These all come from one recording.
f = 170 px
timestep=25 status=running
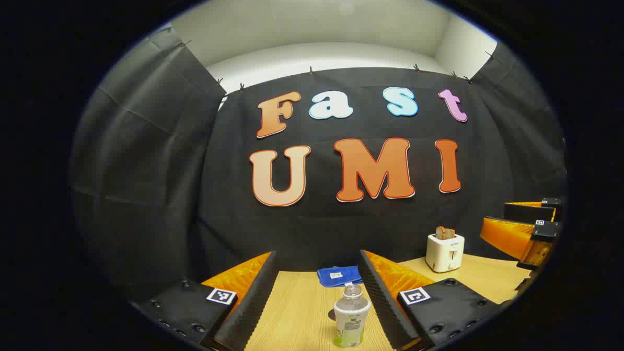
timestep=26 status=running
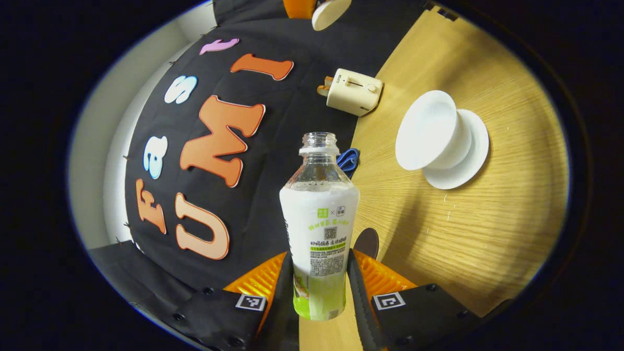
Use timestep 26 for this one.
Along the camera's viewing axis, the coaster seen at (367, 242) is 0.262m out.
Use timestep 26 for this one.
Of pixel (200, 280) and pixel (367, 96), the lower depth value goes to pixel (367, 96).
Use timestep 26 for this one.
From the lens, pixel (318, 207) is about 0.093m away.
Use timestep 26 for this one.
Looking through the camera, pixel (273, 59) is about 0.563m away.
